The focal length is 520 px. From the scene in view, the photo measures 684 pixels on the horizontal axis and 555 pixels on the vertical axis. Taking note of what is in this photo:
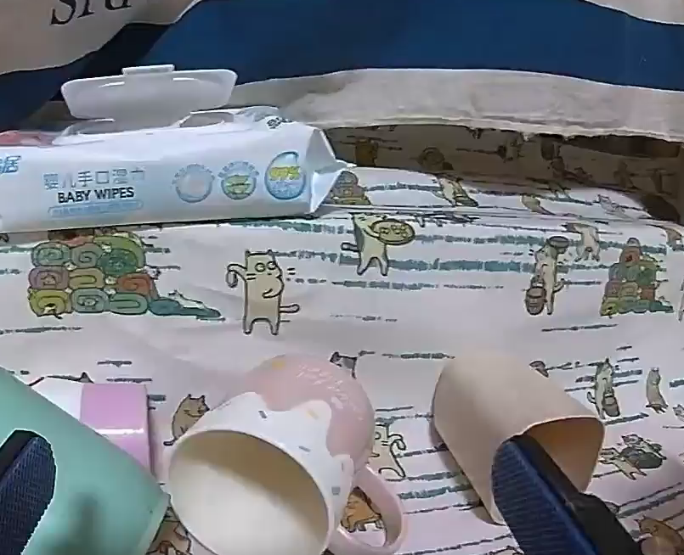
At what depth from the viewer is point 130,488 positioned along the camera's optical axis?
166 millimetres

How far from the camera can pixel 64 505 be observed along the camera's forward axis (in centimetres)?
14.2

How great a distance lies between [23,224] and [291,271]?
0.153 metres

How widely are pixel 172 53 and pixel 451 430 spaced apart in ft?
1.018

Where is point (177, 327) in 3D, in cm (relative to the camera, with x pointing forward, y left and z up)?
(29.1, 9.5, -2.9)

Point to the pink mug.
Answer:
[273, 474]

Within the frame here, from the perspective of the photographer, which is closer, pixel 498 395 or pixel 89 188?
pixel 89 188

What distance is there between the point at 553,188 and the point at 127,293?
0.386 metres

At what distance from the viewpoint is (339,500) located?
0.208 meters

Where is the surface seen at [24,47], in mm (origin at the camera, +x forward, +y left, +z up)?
(231, 172, 131)

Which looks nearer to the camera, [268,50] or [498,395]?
[498,395]

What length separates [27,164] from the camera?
22.6 centimetres

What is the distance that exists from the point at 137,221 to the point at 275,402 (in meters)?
0.123

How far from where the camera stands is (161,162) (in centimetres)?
25.0

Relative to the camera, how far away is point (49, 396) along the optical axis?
9.25 inches

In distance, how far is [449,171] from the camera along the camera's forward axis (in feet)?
1.568

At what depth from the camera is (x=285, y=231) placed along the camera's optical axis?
0.962 feet

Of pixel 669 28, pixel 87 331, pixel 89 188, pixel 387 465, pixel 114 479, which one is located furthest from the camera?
pixel 669 28
